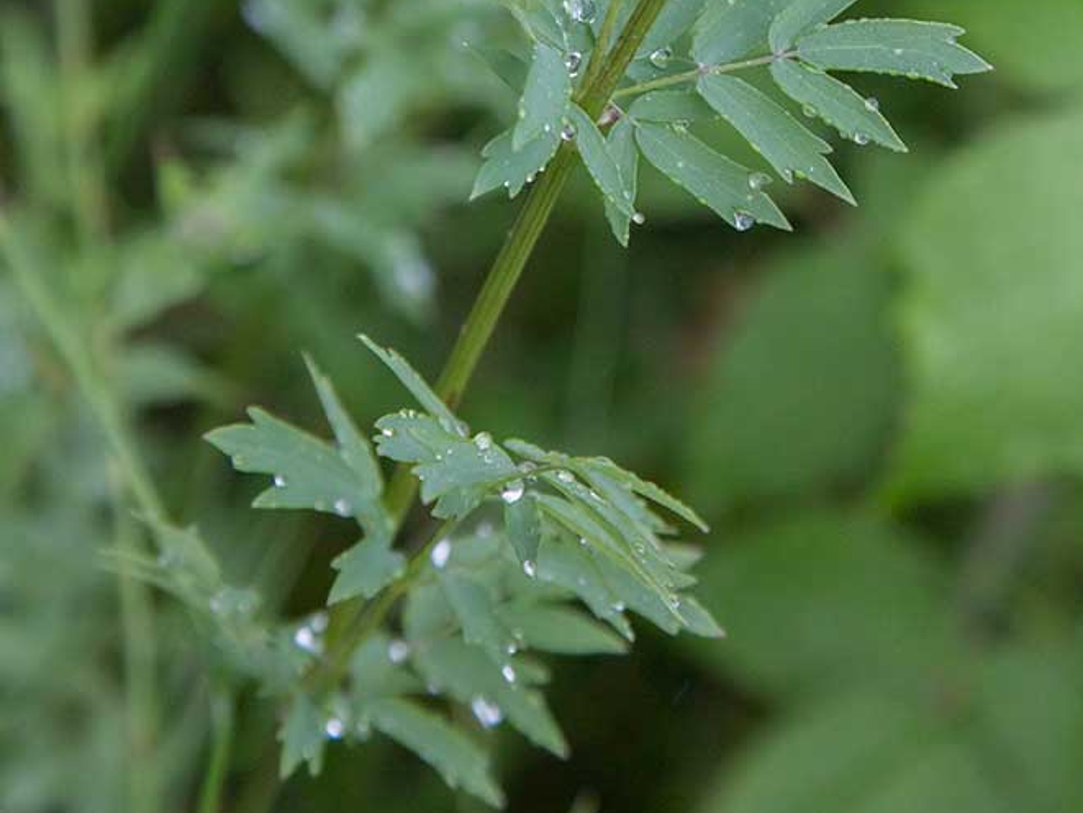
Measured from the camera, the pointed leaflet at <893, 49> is 13.2 inches away.
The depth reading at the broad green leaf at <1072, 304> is 21.6 inches.
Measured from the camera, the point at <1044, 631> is 25.2 inches away.
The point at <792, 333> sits 24.9 inches from the camera.
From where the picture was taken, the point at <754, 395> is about 24.5 inches away.
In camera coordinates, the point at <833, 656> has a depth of 24.7 inches.
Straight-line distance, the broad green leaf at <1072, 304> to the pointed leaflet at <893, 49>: 8.8 inches.
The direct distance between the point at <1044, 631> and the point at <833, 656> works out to 2.0 inches.
